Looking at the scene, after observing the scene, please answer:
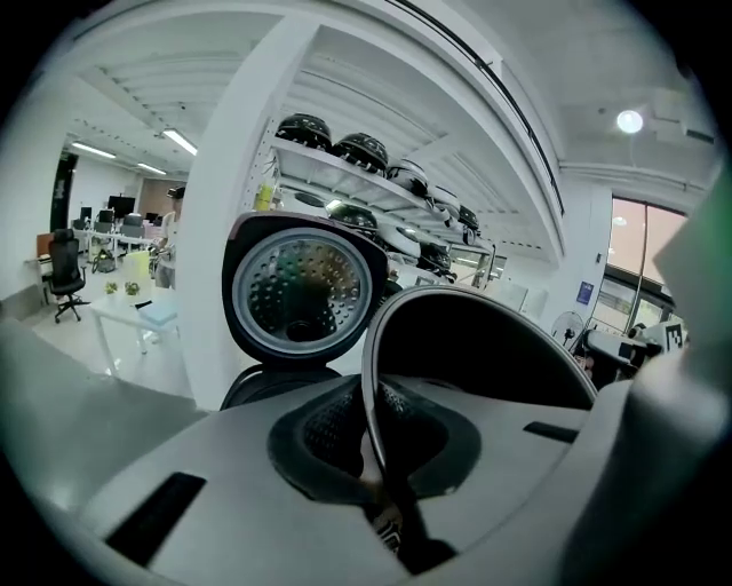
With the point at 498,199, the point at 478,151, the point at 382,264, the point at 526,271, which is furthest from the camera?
the point at 526,271

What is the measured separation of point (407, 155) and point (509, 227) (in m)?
2.769

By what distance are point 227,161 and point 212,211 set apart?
0.204 metres

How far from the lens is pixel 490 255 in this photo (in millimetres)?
1505

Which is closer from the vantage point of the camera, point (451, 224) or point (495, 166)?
point (451, 224)

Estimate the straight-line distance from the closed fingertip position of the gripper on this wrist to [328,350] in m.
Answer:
0.254

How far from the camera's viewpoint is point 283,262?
9.41 inches

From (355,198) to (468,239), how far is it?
98.5 centimetres

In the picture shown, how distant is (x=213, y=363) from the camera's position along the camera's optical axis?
0.701 m

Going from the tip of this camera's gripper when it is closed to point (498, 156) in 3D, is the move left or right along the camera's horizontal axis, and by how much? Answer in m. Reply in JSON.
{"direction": "right", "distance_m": 1.205}

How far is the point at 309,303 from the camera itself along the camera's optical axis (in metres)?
0.291

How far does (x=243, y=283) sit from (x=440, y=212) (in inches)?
44.62

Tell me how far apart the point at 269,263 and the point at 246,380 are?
21.8 cm

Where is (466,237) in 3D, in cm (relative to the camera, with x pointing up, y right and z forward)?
(43.0, 77.7, 119.4)

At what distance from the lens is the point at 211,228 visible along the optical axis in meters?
0.532

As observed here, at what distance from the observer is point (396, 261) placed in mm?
1056

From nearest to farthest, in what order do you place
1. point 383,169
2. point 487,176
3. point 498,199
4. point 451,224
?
point 383,169
point 451,224
point 487,176
point 498,199

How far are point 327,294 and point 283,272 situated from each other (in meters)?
0.084

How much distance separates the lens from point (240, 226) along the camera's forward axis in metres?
0.183

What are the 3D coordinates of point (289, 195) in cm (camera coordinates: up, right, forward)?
(52.6, -40.3, 81.3)

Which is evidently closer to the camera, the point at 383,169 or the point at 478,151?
the point at 383,169

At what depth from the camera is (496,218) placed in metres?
2.746

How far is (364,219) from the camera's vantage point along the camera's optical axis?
36.81 inches

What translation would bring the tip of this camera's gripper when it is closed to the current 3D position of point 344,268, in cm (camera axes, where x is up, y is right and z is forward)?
(9.4, -4.2, 17.2)

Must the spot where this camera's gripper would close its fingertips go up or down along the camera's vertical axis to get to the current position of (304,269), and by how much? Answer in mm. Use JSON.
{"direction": "up", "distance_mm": 90}

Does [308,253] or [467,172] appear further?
[467,172]

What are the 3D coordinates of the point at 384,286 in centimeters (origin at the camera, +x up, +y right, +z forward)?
(1.2, 3.7, 32.0)
